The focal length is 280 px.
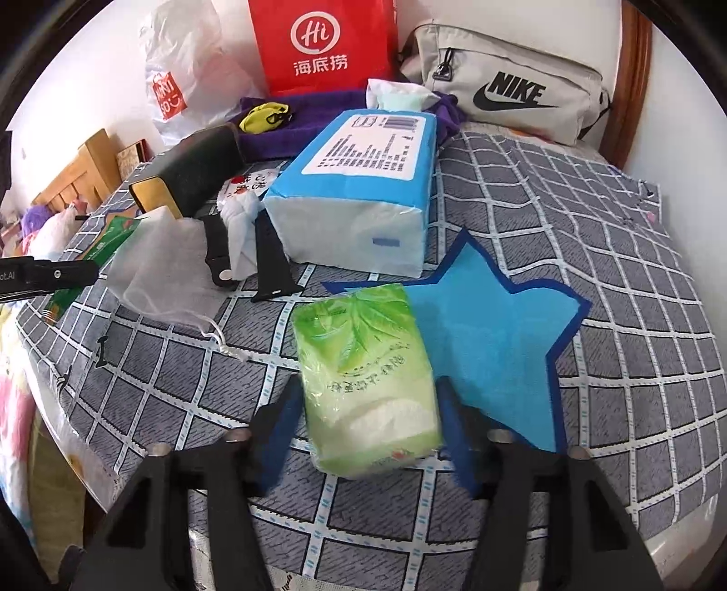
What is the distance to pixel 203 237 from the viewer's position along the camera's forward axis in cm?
19.3

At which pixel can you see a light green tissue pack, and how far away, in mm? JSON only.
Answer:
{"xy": [368, 378], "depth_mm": 107}

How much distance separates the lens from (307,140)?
0.254 metres

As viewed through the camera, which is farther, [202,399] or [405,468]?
[202,399]

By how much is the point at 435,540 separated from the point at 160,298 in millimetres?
208

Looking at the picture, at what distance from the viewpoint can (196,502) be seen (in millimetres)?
95

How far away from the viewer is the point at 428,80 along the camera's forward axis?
329 mm

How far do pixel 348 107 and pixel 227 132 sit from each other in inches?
8.86

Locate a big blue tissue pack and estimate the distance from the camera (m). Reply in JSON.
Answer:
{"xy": [359, 191], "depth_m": 0.133}

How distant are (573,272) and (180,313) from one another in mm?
268

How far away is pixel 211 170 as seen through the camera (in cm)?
23.8

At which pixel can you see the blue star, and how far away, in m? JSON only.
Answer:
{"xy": [495, 346], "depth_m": 0.134}

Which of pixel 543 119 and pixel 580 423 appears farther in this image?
pixel 543 119

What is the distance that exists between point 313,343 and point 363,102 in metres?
0.427

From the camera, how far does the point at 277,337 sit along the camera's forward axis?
0.486 feet

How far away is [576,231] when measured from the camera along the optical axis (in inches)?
7.20

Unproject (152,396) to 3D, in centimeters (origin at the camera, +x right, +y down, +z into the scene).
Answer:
(-13.6, 5.4, 13.1)

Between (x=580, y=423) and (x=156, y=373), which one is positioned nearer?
(x=580, y=423)

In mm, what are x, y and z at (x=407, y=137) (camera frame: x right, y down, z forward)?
(27, -120, 167)

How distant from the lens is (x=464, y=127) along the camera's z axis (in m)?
0.329
